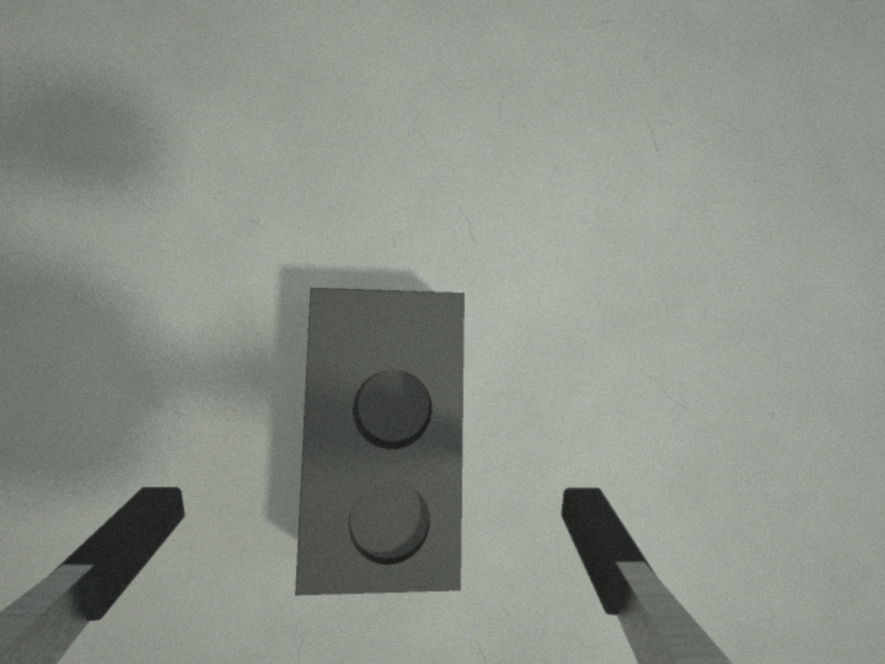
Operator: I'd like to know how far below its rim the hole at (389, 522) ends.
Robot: 0.4cm
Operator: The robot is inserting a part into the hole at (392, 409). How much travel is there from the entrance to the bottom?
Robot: 1.4cm
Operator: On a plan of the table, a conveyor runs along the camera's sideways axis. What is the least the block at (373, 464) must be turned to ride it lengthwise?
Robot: 89 deg
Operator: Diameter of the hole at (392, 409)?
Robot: 2.2cm
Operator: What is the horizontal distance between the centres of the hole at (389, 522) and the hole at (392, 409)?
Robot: 3.0cm
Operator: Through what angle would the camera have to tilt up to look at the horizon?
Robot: 82 deg
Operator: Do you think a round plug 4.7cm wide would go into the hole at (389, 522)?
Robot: no
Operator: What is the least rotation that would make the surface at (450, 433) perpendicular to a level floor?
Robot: 90 deg
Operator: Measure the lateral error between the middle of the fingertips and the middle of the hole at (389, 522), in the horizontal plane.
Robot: 1.2cm
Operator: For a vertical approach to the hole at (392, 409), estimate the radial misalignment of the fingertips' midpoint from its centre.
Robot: 1.9cm
